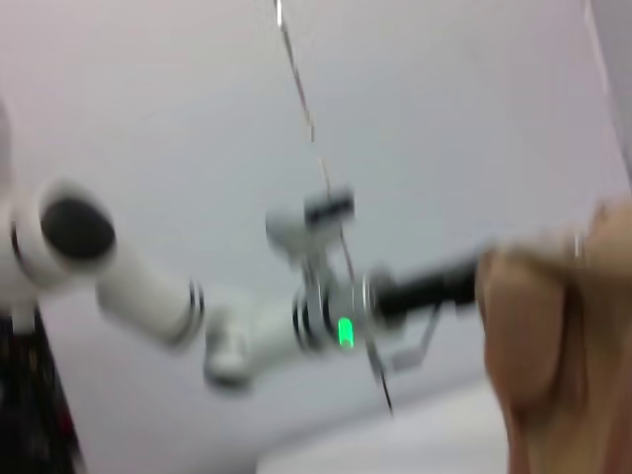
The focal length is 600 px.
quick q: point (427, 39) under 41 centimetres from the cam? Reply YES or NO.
NO
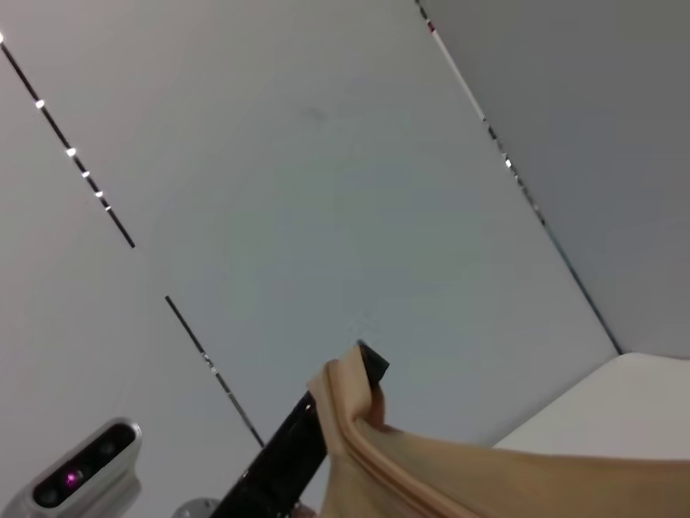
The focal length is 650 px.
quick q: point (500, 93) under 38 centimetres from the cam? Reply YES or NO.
NO
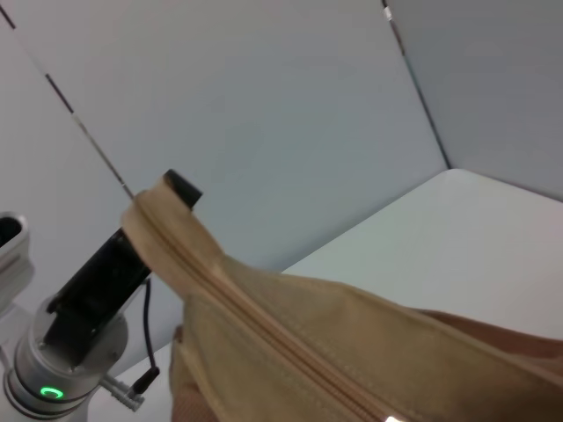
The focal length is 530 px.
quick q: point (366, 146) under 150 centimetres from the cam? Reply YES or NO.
YES
